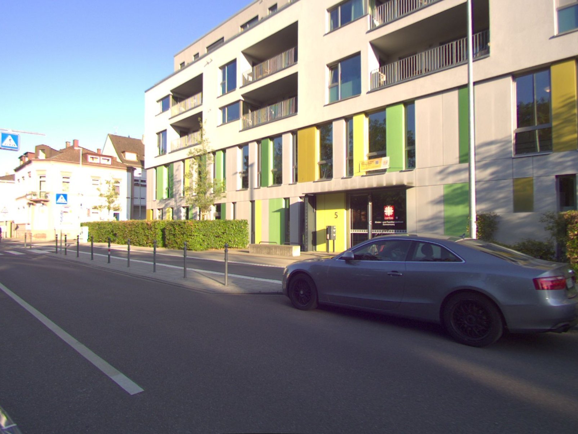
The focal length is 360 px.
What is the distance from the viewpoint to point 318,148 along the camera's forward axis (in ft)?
65.2

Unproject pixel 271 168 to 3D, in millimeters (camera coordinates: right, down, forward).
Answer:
(-1112, -2899, 22130)

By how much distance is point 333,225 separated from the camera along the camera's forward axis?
18.6 meters

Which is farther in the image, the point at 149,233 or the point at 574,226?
the point at 149,233

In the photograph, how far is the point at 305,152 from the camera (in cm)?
1990

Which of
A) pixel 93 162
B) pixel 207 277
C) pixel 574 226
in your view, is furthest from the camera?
pixel 93 162

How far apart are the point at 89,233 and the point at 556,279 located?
112 feet

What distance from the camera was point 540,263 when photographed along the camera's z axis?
4583mm

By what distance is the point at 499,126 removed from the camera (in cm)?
1379

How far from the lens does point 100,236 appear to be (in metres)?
29.5

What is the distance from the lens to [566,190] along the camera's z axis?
1269 cm

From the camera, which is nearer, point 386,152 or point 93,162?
point 386,152

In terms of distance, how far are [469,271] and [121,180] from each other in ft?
167

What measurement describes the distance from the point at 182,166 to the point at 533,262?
27.5 m

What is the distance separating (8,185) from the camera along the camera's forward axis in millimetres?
67119

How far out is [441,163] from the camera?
1512 centimetres

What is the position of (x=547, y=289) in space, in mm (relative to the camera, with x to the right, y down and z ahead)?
(2818, 770, 4142)

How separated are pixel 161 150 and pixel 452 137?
2468cm

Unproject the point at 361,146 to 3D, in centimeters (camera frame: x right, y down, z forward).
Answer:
(348, -331, 1766)

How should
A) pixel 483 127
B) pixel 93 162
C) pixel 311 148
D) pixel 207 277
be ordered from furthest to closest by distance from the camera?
pixel 93 162
pixel 311 148
pixel 483 127
pixel 207 277

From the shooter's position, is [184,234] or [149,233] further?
[149,233]

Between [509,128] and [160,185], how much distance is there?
25977 mm

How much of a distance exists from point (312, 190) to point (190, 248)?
7.55 m
